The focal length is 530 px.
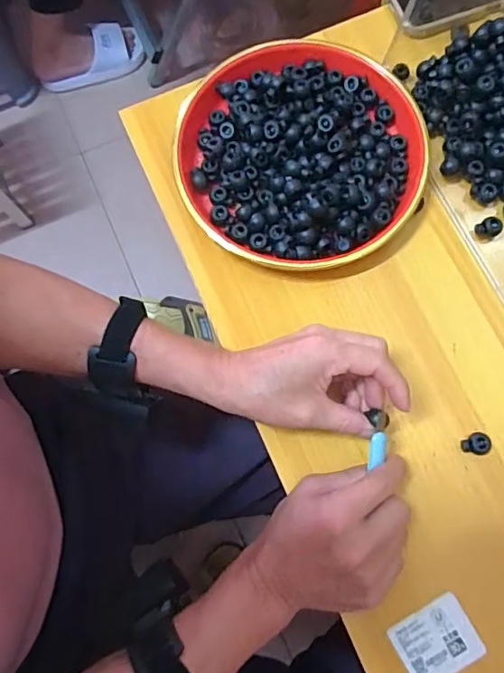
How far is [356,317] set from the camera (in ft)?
1.515

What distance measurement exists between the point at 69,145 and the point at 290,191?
0.724 meters

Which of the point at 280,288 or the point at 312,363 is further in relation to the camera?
the point at 280,288

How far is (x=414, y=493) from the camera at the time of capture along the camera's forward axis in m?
0.426

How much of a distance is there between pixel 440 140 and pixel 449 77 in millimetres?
54

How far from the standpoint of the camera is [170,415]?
20.15 inches

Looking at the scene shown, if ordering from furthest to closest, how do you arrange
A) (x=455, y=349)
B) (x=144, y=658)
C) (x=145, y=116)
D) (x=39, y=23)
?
(x=39, y=23) → (x=145, y=116) → (x=455, y=349) → (x=144, y=658)

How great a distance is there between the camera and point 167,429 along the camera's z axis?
1.672 feet

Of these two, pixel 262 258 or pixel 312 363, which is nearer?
pixel 312 363

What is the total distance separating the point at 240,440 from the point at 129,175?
0.687 meters

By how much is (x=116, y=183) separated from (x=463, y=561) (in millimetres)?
884

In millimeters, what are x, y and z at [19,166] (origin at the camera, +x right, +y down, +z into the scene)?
(-436, -318, 993)

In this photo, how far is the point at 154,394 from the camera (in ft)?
1.459

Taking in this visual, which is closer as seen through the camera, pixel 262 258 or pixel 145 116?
pixel 262 258

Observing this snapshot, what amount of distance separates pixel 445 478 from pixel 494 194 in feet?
0.811

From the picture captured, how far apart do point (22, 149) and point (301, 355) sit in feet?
2.820

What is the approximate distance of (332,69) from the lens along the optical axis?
1.604ft

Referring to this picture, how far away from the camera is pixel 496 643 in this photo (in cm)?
39.5

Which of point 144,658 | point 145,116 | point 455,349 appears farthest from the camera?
point 145,116

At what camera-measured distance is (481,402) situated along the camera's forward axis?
0.431 meters

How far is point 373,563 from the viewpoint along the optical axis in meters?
0.360

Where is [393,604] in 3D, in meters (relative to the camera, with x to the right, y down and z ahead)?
(0.109, 0.206, 0.408)

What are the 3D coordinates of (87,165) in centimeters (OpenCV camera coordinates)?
(-31.6, -32.7, 101.6)
